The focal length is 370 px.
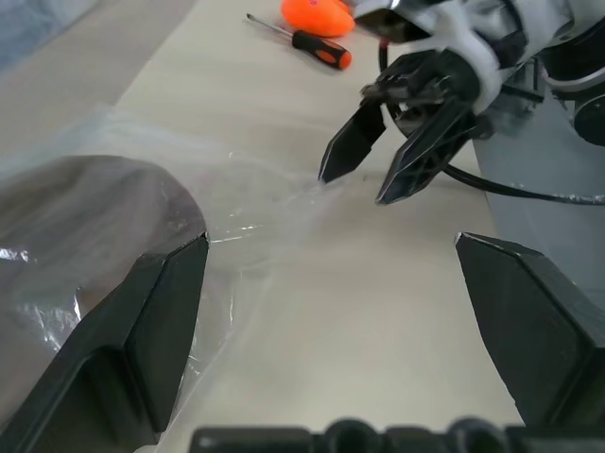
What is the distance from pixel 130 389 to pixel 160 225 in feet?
0.492

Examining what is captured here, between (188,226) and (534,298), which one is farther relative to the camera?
(188,226)

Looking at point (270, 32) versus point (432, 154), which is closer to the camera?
point (432, 154)

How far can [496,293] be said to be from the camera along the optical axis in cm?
8.3

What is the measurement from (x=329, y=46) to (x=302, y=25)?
0.070m

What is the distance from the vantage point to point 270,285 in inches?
9.99

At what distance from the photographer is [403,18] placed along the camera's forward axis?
0.201 m

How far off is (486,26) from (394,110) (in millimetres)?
74

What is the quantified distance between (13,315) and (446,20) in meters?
0.259

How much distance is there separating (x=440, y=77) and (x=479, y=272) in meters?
0.148

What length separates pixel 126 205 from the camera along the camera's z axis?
20.5 centimetres

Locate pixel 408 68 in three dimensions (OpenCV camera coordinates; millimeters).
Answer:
(61, -92, 213)

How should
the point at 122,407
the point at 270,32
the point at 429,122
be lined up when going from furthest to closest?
the point at 270,32 → the point at 429,122 → the point at 122,407

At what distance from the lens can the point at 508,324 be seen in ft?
0.257

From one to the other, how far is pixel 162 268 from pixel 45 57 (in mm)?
346

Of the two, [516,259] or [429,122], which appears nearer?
[516,259]

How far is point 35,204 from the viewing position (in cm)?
19.8

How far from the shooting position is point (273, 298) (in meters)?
0.248

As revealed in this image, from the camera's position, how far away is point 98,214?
0.651 ft

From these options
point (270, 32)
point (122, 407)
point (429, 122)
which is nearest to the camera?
point (122, 407)

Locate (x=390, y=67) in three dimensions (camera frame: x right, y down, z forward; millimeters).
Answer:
(55, -99, 230)

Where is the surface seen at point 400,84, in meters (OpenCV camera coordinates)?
(0.056, -0.082, 0.212)

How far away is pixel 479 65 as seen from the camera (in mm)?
203
